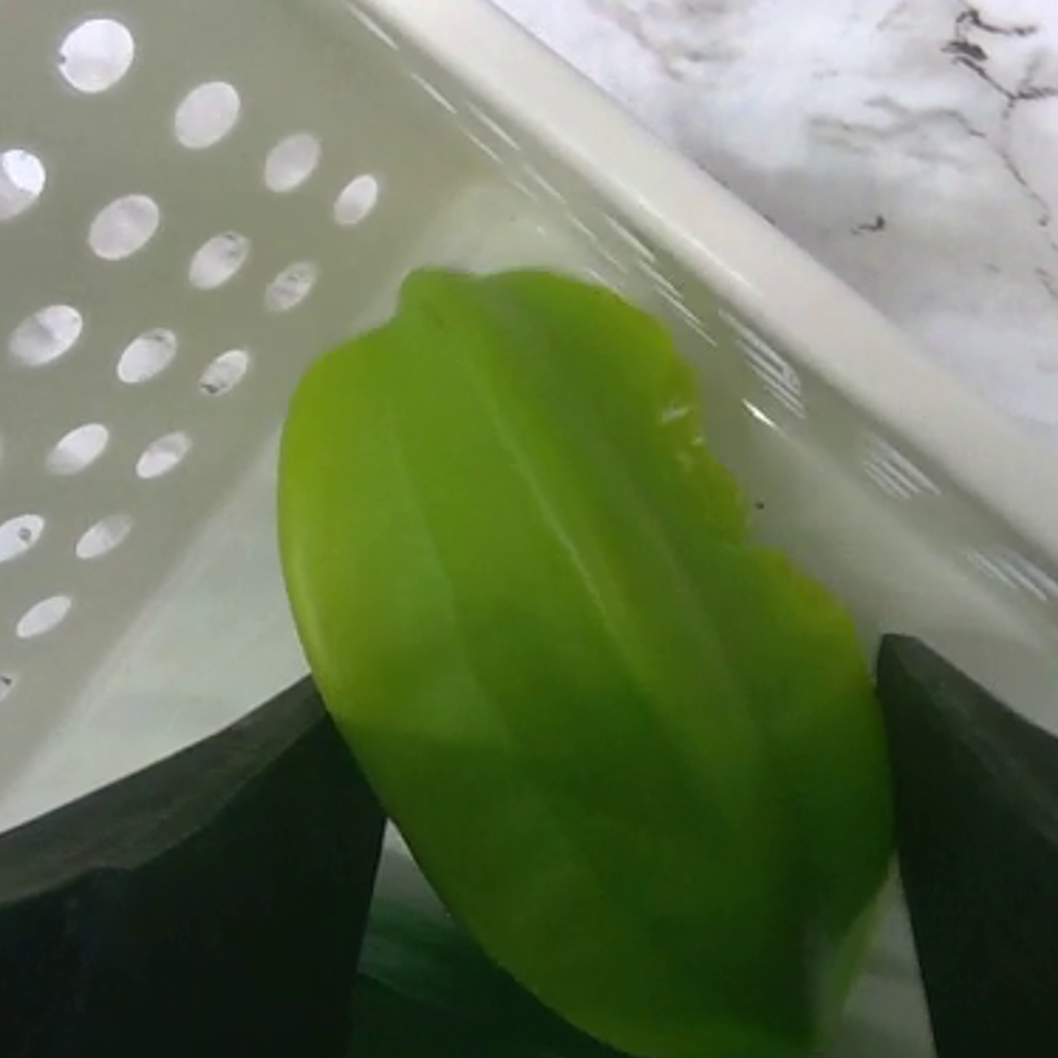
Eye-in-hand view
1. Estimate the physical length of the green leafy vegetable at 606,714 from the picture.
8.9 cm.
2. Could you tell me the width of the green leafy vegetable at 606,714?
4.9 cm.
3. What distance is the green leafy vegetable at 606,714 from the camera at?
10.6 cm.
